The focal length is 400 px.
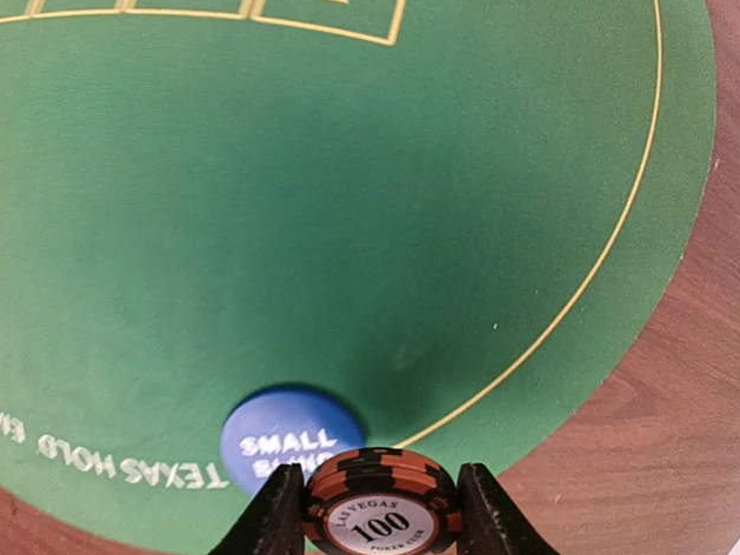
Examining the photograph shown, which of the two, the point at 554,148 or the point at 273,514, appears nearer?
the point at 273,514

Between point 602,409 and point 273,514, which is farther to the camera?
point 602,409

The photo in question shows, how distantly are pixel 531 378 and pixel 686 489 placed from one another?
0.158 metres

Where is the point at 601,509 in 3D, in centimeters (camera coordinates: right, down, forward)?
(11.3, 11.4, 14.9)

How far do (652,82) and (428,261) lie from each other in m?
0.112

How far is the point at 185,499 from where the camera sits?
0.414 feet

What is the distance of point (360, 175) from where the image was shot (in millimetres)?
110

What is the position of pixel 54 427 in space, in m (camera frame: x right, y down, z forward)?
(-0.126, 0.060, 0.117)

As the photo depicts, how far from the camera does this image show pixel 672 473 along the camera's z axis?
0.152 m

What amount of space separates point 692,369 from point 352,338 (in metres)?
0.157

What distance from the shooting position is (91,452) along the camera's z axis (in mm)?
120

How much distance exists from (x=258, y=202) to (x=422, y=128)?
5.2cm

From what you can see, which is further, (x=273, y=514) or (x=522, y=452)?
(x=522, y=452)

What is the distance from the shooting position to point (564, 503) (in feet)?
0.475

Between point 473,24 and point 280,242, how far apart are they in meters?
0.090

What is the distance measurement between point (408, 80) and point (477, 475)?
10.6 centimetres

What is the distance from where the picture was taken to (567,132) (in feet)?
0.369

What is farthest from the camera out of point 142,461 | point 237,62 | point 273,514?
point 142,461

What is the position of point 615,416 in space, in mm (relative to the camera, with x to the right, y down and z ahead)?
(102, 58, 138)

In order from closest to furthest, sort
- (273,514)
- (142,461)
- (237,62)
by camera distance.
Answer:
1. (273,514)
2. (237,62)
3. (142,461)

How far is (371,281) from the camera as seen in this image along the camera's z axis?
11.6 cm

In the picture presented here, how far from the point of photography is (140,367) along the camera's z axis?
0.378 ft

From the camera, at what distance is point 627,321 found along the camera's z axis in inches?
5.03
